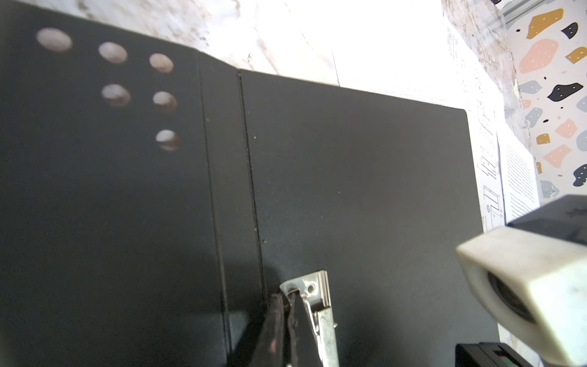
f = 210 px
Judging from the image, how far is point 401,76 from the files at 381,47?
32 mm
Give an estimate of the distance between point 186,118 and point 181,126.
4 mm
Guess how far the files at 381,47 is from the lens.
181 mm
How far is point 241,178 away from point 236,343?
67 mm
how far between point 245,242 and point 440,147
213 mm
